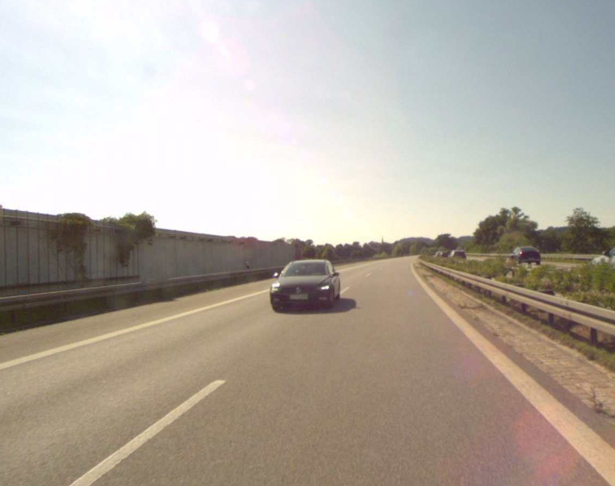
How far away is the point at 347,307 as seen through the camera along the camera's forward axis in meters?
15.4

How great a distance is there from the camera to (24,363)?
897cm

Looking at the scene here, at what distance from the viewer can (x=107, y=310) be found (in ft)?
55.7

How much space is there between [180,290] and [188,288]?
1.14 m

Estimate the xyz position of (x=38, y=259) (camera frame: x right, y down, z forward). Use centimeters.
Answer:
(-806, 54, 1678)

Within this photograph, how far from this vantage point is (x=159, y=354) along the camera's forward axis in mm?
9115

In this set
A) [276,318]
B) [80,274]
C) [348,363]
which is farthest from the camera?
[80,274]

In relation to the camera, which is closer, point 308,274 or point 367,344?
point 367,344

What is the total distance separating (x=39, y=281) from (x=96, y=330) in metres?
5.25

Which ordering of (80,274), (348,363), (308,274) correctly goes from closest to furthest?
(348,363) < (308,274) < (80,274)

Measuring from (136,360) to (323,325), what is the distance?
4.44m

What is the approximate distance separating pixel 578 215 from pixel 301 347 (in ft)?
226

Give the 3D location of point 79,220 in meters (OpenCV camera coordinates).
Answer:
(-7.74, -0.74, 18.85)

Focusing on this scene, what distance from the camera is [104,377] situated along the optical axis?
7574 millimetres

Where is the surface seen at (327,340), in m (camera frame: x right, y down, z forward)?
(0.49, 1.92, 9.66)

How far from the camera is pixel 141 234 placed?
22310 mm

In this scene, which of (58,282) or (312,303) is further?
(58,282)

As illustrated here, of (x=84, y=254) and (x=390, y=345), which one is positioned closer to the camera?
(x=390, y=345)

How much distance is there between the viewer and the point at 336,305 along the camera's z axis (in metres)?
16.4

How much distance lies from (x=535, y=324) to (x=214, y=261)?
24.9 m

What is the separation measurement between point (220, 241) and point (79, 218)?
14.4m

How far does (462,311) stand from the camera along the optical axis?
13.2 meters

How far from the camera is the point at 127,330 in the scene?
12.5 metres
